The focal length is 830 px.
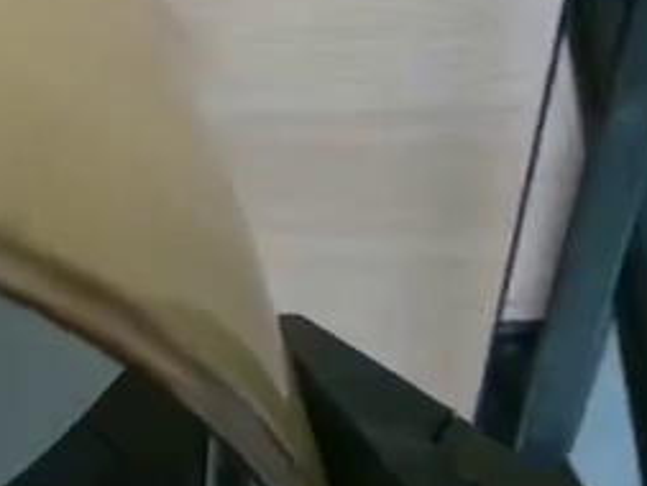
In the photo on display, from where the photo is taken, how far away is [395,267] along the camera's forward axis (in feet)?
0.66

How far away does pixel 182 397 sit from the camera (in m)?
0.07

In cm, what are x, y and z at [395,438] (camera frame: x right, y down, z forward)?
(0.6, 1.6, 7.3)

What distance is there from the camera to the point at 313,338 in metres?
0.10

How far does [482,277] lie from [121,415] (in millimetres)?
144

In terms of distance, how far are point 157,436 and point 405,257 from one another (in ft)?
0.44

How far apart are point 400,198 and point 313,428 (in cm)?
11.2

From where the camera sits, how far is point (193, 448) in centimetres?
7.1

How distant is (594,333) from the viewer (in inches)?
6.86

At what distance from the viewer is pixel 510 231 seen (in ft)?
0.66

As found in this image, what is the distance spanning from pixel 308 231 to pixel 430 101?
0.04 meters

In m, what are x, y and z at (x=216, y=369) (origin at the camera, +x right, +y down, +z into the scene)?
(-0.010, 0.011, 0.074)

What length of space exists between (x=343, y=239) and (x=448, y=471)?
0.422ft

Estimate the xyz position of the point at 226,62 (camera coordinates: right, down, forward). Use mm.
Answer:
(-20, -37, 167)

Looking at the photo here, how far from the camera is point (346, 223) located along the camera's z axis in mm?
193

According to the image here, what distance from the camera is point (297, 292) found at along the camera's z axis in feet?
0.66

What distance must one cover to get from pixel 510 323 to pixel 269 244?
0.208ft

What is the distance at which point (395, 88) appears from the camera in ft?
0.58
